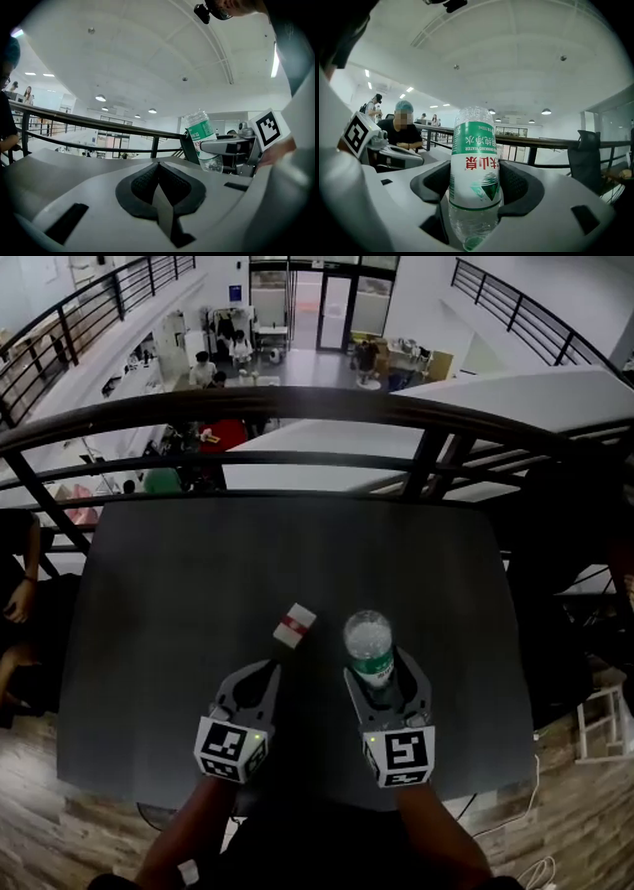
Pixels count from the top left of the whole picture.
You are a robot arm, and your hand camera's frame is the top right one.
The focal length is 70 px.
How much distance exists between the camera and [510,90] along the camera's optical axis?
3791mm

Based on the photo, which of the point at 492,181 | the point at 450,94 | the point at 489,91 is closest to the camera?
the point at 492,181

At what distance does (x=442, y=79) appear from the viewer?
2701mm

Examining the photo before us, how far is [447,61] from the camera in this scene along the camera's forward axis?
2.39 metres

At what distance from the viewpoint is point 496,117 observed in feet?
22.42

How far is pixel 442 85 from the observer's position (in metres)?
2.82

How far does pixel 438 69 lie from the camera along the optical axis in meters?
2.39

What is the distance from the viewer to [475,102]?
5200mm

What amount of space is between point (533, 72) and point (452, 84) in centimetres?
368.0

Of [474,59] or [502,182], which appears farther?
[474,59]

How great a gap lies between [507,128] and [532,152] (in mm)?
6937

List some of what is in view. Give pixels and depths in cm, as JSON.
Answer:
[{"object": "bottle", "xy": [474, 181], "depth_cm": 6.0}]

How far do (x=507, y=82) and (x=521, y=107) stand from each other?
280.1 cm

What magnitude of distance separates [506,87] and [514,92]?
655 millimetres

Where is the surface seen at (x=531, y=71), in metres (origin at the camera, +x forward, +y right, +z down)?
(2.281, 2.409, -2.241)

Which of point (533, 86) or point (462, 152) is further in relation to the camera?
point (533, 86)

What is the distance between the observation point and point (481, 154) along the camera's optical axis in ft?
0.24

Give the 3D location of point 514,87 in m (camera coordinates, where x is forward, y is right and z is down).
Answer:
(3.462, 2.133, -1.997)
